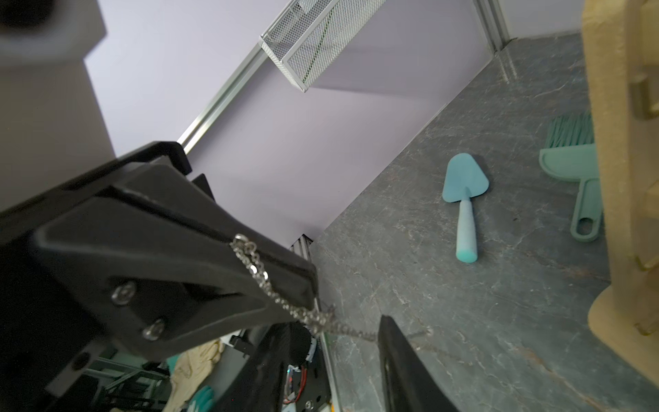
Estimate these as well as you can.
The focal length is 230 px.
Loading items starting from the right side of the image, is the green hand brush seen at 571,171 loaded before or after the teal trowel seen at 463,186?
Before.
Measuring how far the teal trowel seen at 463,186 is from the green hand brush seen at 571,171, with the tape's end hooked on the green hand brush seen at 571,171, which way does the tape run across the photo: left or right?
Left.
